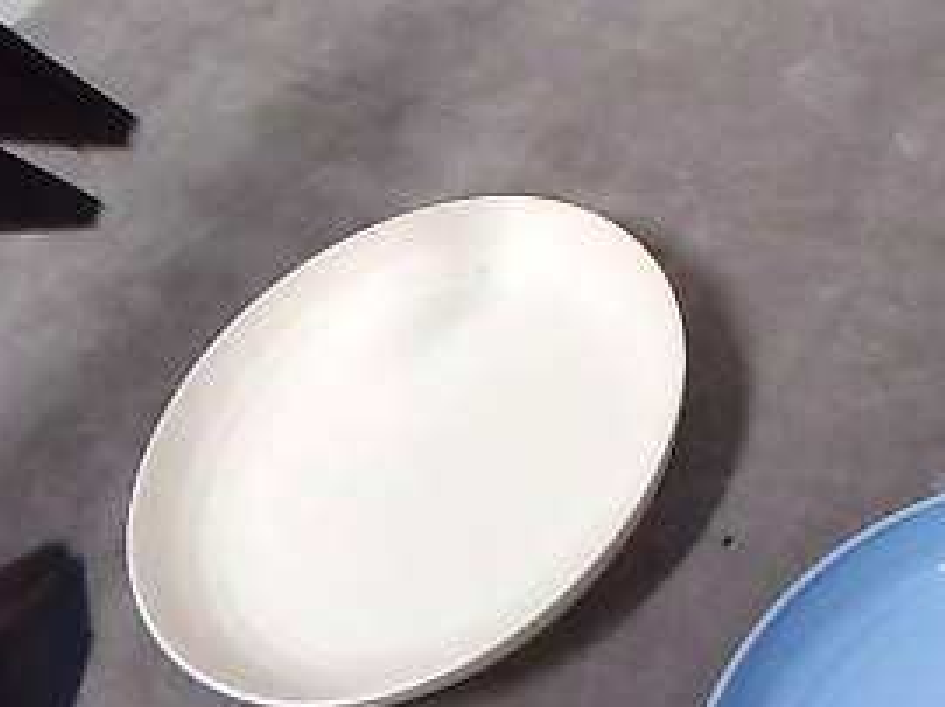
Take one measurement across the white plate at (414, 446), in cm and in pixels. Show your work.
Physical size ≈ 20.0 cm
Edges: (190, 673), (628, 235)
Size in the image = √((628 − 190)² + (673 − 235)²) = 619 px
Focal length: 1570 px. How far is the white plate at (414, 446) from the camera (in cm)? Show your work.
Depth = focal length × physical size / size in the image = 1570 × 20.0 / 619 = 50.7 cm
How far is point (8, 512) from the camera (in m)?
0.59
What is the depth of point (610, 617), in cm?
47.5
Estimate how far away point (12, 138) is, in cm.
48.9
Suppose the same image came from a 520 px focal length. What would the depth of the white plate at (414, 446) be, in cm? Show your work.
Depth = focal length × physical size / size in the image = 520 × 20.0 / 619 = 16.8 cm
